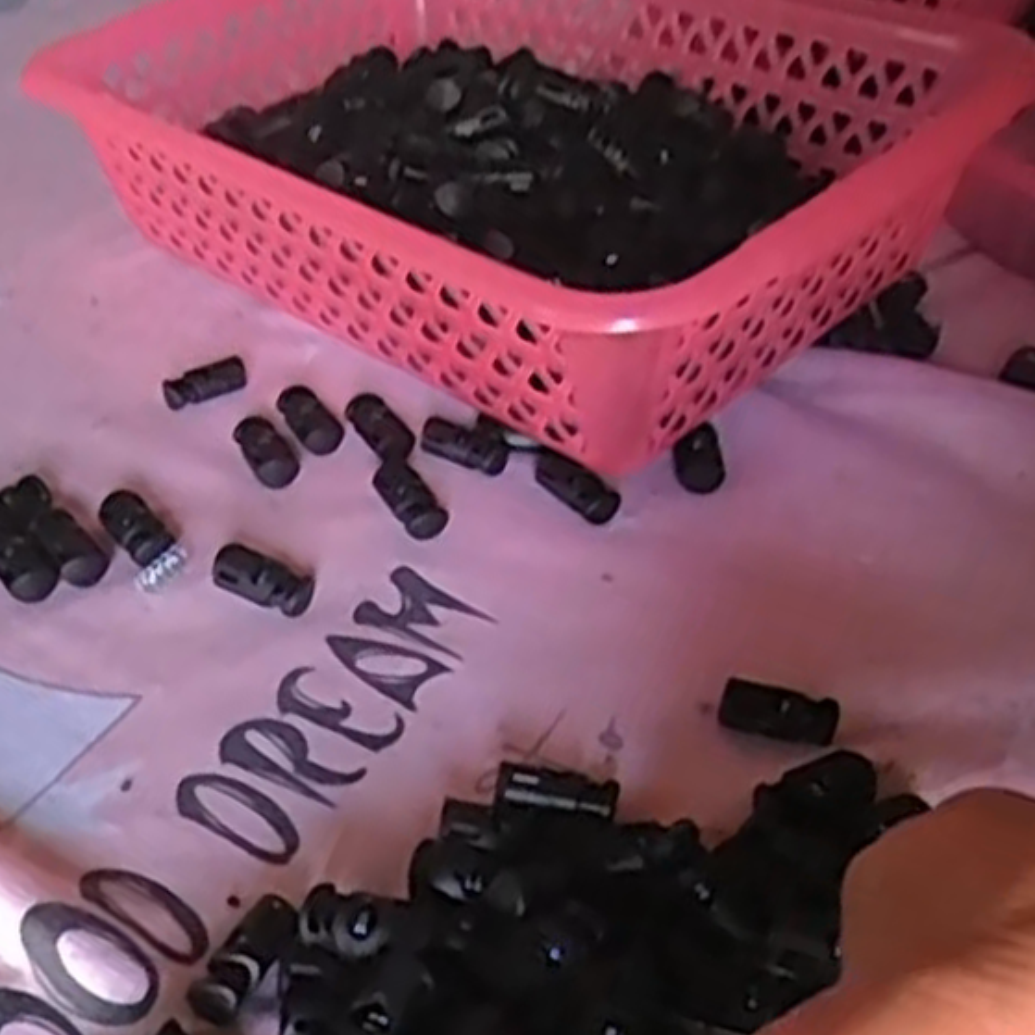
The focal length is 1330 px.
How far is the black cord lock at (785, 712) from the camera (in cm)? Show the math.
Opposite edges: (718, 700), (838, 726)
True size ≈ 3.0 cm
Size in the image = √((838 − 718)² + (726 − 700)²) = 123 px
Depth = focal length × true size / size in the image = 1330 × 3.0 / 123 = 32.4 cm
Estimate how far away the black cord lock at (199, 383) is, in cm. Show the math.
Opposite edges: (163, 397), (246, 369)
True size ≈ 2.9 cm
Size in the image = √((246 − 163)² + (397 − 369)²) = 88 px
Depth = focal length × true size / size in the image = 1330 × 2.9 / 88 = 43.8 cm
